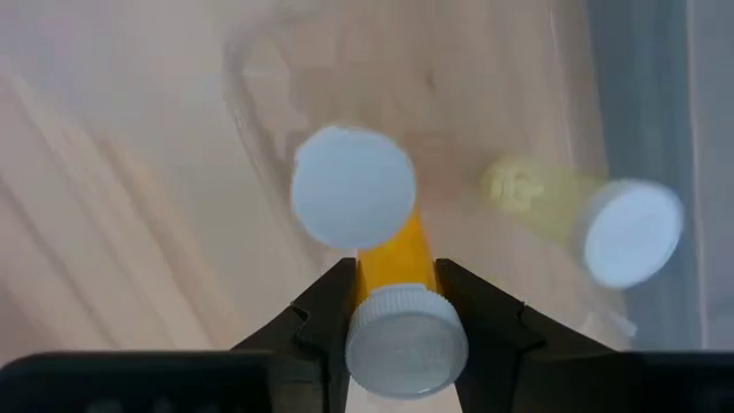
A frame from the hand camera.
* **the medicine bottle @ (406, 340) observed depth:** 3.1 inches.
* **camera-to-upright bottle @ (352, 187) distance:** 3.1 inches.
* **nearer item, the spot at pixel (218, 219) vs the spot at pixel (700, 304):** The spot at pixel (218, 219).
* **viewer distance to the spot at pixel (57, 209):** 5.6 inches.
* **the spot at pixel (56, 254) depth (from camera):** 5.8 inches.
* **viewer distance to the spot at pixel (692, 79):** 5.9 inches.
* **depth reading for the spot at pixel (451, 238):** 6.3 inches.
